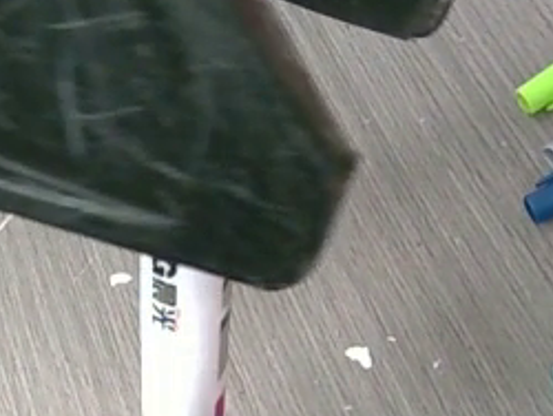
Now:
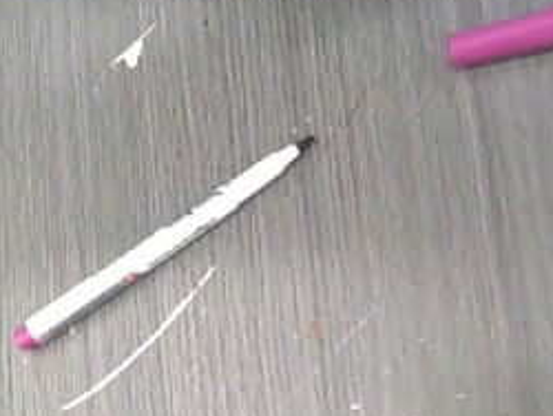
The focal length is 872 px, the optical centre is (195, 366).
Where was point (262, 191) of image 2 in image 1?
hidden
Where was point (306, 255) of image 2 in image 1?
hidden
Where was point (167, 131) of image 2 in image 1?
hidden
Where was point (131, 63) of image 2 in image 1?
out of view
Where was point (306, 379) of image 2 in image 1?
hidden
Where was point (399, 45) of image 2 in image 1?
out of view
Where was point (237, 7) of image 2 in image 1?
out of view
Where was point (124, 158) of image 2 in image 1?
out of view
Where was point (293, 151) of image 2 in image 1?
out of view
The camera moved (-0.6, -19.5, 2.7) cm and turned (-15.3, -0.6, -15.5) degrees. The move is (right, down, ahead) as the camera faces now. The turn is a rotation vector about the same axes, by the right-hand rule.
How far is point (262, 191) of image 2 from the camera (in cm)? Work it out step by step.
Same point in image 1: hidden, so can't triangulate
Depth by eye ≈ 32.3 cm
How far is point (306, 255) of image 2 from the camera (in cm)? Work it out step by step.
Same point in image 1: hidden, so can't triangulate
Depth by eye ≈ 31.4 cm
